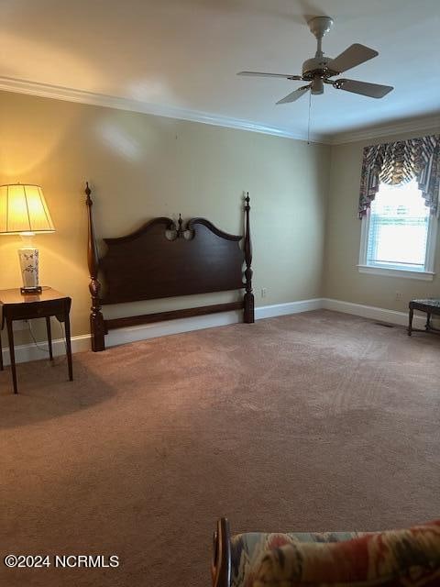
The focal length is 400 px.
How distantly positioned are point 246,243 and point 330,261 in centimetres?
167

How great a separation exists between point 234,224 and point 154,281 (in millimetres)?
1336

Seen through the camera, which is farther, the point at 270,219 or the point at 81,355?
the point at 270,219

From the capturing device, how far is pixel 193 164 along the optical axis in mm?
4605

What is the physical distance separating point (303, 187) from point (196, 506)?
15.3 feet

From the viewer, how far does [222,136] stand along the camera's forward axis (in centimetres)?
477

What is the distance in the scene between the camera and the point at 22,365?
369 cm

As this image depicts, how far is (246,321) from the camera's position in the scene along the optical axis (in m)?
5.23

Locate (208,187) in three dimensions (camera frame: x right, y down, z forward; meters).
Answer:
(-0.14, -1.25, 4.75)

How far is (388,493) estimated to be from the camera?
2.01 m

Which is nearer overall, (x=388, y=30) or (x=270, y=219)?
(x=388, y=30)

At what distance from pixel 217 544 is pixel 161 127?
13.5ft

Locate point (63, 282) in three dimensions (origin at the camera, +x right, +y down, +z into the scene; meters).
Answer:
(-1.54, -0.10, 3.96)

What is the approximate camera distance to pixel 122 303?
425cm

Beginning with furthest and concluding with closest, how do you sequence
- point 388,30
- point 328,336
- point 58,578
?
point 328,336, point 388,30, point 58,578

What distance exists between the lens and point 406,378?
346 cm

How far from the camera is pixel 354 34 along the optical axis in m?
2.54

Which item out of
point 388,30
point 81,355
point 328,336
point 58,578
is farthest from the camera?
point 328,336

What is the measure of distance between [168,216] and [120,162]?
2.47 feet

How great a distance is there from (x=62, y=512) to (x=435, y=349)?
3.83 m

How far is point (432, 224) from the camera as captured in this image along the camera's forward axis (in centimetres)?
478

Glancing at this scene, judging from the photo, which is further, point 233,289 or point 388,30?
point 233,289

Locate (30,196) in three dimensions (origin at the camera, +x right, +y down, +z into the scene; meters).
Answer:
(-1.52, -0.77, 3.23)
